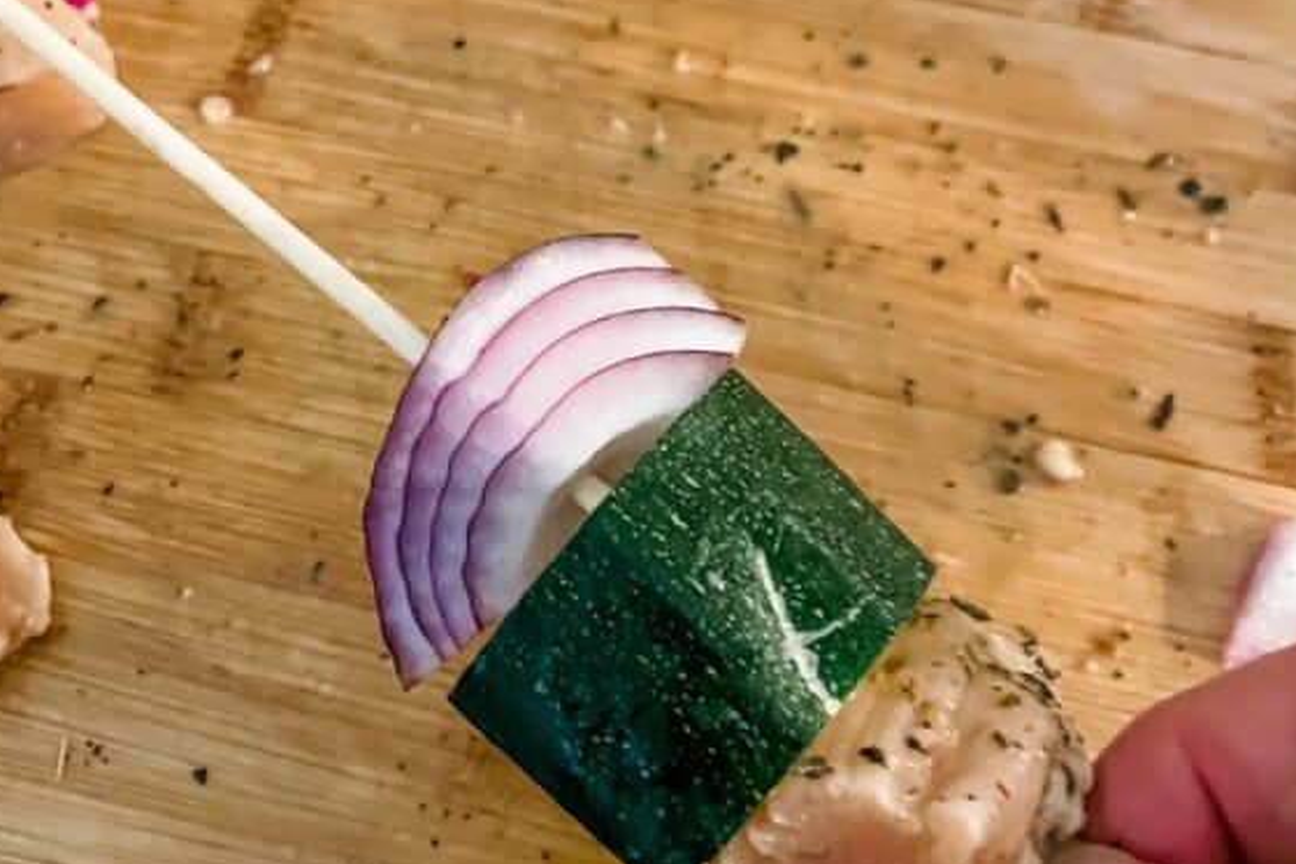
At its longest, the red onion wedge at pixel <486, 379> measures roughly 0.04 meters.
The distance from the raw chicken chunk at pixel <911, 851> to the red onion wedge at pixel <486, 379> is 0.05 meters.
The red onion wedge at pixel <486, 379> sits 0.22 meters from the camera.
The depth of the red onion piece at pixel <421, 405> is 0.22 meters.
